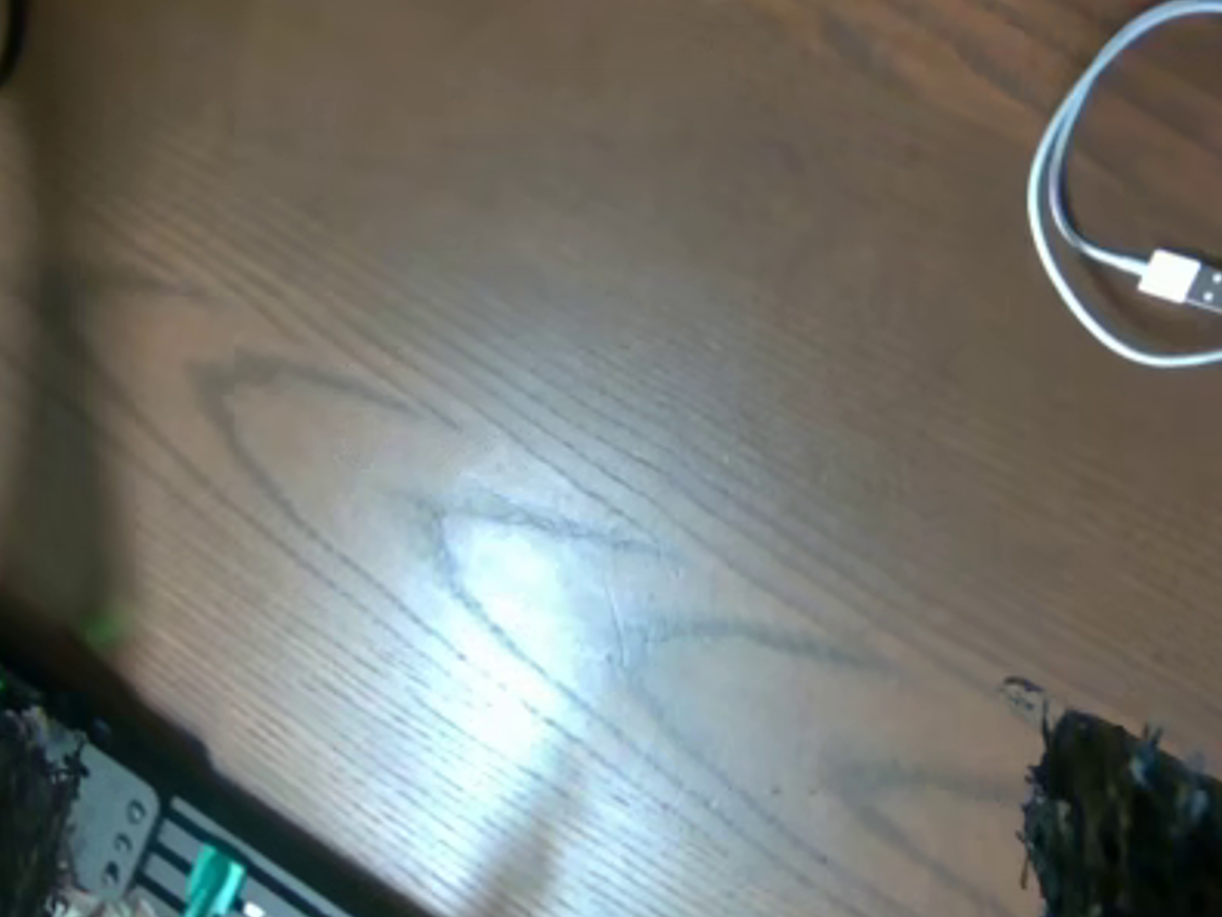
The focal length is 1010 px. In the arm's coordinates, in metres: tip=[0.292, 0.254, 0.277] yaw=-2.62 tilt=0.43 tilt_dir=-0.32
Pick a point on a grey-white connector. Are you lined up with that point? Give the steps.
Grey-white connector: at (1180, 276)
Spot straight below the gripper: (754, 464)
Error right in the image: about 0.130 m
Error up in the image: about 0.066 m
Image right, in the arm's axes = (cos(yaw), sin(yaw)) = (cos(-2.62), sin(-2.62)) = (-0.867, -0.498)
Image up, in the arm's axes = (-sin(yaw), cos(yaw)) = (0.498, -0.867)
Move = error right * image right + error up * image up = 0.130 * (-0.867, -0.498) + 0.066 * (0.498, -0.867) = (-0.080, -0.122) m
Goal = tip + move = (0.292, 0.254) + (-0.080, -0.122) = (0.212, 0.132) m
Length of the move = sqrt((-0.080)^2 + (-0.122)^2) = 0.146 m
Lined up (within 0.02 m)? 0.146 >= 0.02, so no
